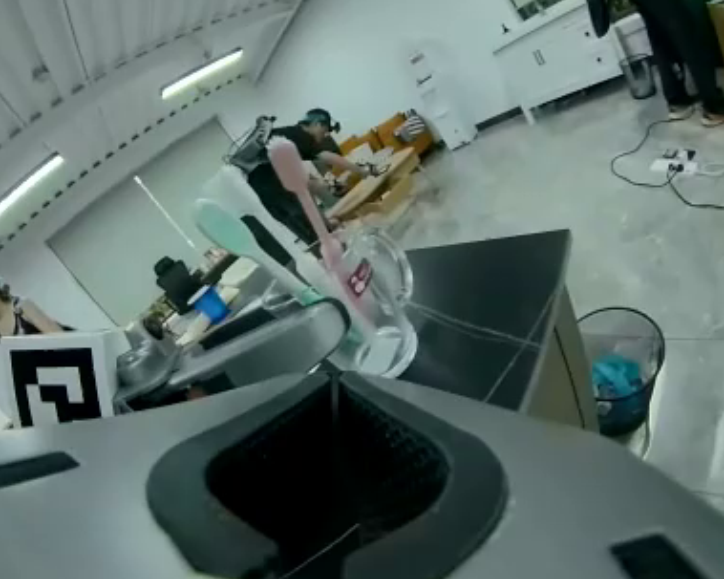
the spot at pixel (293, 323) camera distance	14 centimeters
the spot at pixel (262, 88) range from camera	410 centimeters
distance camera to the spot at pixel (579, 113)	178 centimeters
the spot at pixel (191, 180) or the spot at pixel (440, 308) farther away	the spot at pixel (191, 180)
the spot at pixel (243, 356) depth	13 centimeters
